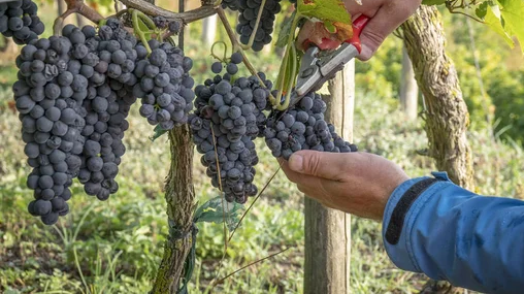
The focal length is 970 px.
What would you say the width of the pruning shears @ (326,62) is, in mm?
Answer:
42 mm
Quick one: depth of the ribbed cuff @ (407,216), in mm?
Answer:
999 mm
Which is more close to camera, the pruning shears @ (326,62) or the grape bunch @ (50,121)?
Answer:
the grape bunch
Give me a length estimate for the grape bunch @ (50,121). In mm, please.
Answer:
169 mm
